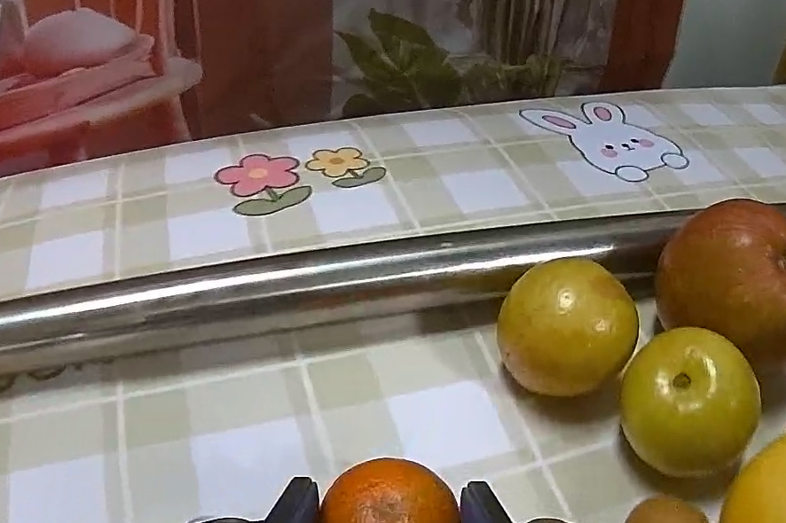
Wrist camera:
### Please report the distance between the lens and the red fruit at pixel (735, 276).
about 18.4cm

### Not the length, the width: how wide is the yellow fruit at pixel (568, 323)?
about 4.3cm

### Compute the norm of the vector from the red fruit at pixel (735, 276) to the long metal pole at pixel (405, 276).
about 10.6cm

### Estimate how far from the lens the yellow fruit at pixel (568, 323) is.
about 18.6cm

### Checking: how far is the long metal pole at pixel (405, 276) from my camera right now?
about 21.6cm

